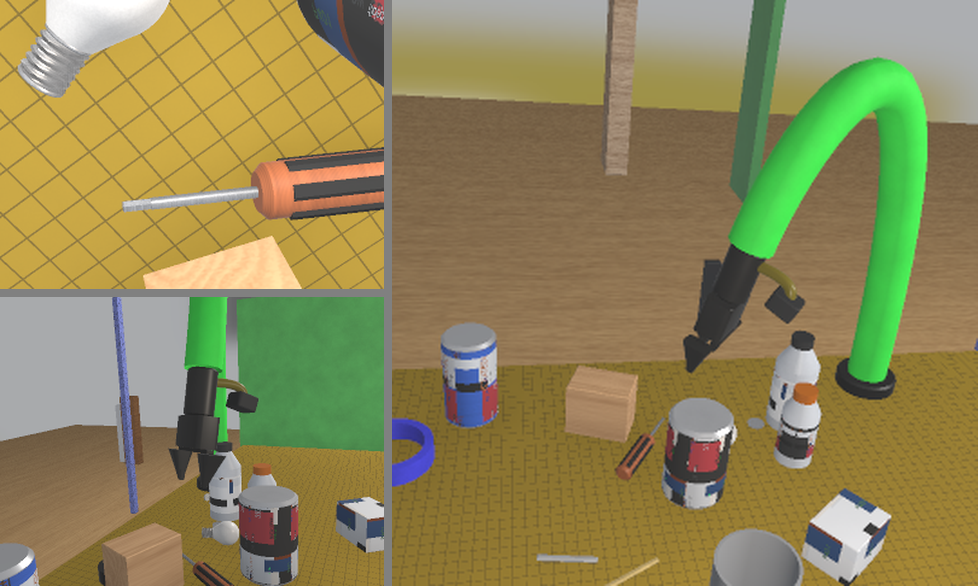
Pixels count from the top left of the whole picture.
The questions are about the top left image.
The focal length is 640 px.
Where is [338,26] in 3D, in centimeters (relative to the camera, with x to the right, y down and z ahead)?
(4.1, -3.3, 18.2)

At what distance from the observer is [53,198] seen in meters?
0.231

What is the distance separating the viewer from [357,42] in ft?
0.571

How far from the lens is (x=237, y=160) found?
240mm

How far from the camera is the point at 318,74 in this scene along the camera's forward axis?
23.1 cm

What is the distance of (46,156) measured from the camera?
0.731ft

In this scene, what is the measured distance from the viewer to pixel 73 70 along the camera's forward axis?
0.618 feet

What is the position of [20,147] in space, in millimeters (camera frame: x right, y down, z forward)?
(-60, 1, 219)

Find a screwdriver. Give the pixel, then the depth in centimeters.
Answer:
(343, 183), 22.9 centimeters

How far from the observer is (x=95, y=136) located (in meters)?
0.223

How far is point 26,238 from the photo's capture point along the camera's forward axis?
0.776 ft
